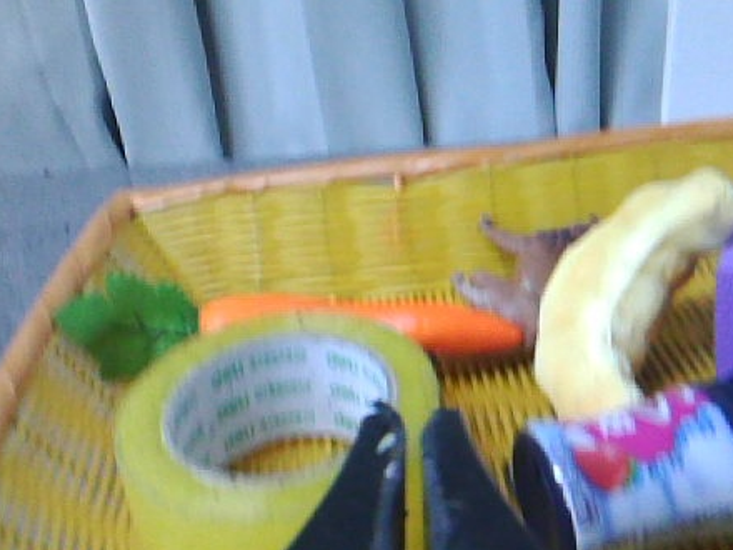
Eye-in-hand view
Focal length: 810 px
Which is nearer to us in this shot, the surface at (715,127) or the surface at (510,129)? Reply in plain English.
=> The surface at (715,127) is nearer.
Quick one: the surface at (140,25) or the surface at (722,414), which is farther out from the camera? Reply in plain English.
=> It's the surface at (140,25).
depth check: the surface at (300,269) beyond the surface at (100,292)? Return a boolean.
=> true
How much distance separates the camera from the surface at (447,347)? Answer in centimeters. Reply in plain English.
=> Roughly 36.2 centimeters.
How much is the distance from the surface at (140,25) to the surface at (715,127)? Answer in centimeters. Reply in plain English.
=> I get 40.7 centimeters.
